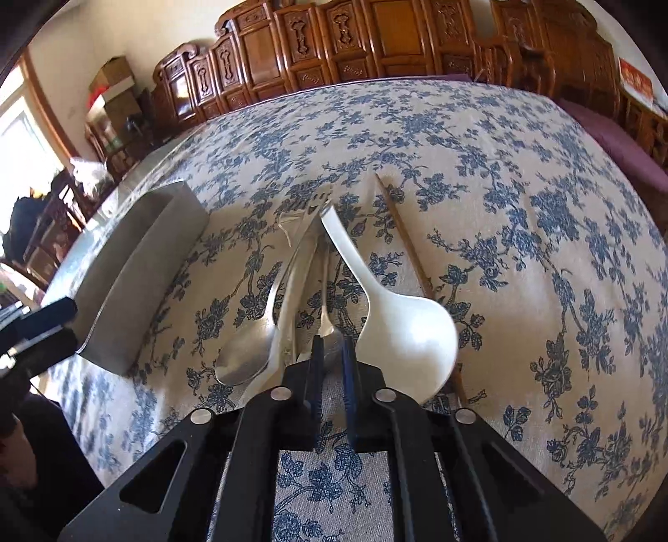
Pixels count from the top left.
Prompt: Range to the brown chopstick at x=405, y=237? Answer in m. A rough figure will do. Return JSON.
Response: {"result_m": 0.17}

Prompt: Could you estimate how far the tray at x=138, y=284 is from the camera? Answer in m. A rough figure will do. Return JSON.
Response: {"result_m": 0.18}

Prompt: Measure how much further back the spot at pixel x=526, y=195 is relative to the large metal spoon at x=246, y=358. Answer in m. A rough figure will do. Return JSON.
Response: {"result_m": 0.02}

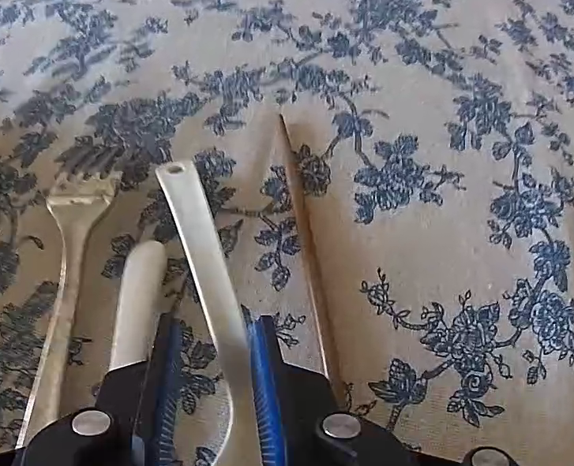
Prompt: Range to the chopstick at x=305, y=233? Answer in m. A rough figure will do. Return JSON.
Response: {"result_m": 0.18}

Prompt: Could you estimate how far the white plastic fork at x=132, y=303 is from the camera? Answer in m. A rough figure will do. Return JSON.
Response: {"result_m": 0.15}

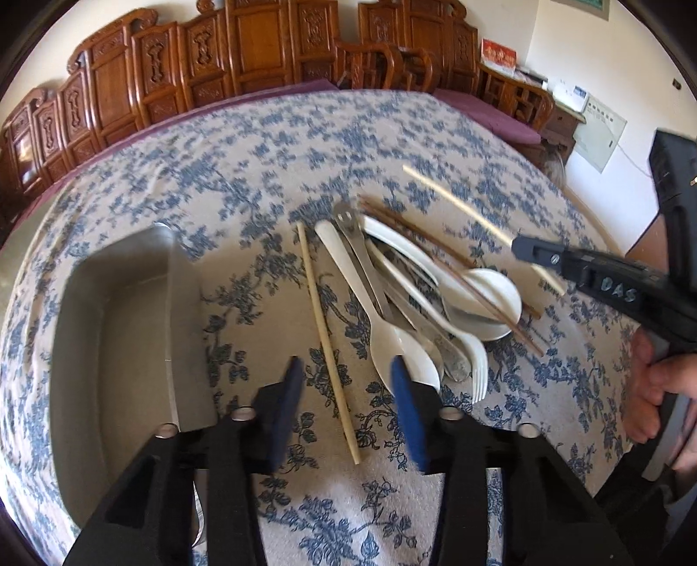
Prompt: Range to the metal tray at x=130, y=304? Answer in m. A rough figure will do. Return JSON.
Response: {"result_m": 0.18}

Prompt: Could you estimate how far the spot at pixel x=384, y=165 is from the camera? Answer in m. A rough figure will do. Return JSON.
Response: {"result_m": 0.30}

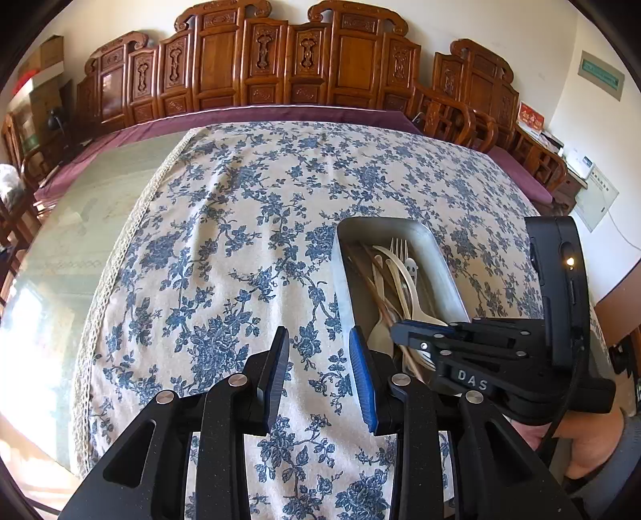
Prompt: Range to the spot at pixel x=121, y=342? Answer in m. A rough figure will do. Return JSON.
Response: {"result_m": 0.21}

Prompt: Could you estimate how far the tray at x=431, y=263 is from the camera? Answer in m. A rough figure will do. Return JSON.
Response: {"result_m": 0.28}

